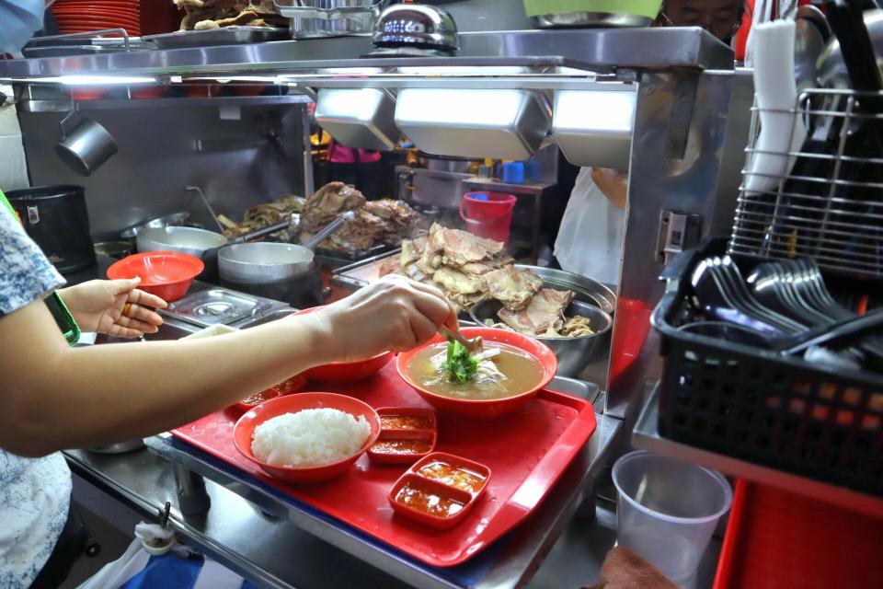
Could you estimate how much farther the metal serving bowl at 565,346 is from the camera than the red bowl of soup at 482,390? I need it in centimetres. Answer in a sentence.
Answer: Behind the red bowl of soup at 482,390, at a greater camera distance, sits the metal serving bowl at 565,346, by 14 cm.
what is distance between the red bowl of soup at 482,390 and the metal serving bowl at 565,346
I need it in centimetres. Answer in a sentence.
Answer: The direct distance between the red bowl of soup at 482,390 and the metal serving bowl at 565,346 works out to 19 cm.
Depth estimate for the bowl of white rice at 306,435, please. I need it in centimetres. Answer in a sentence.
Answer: The bowl of white rice at 306,435 lies at roughly 76 cm from the camera.
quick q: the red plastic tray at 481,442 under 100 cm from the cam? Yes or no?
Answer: Yes.
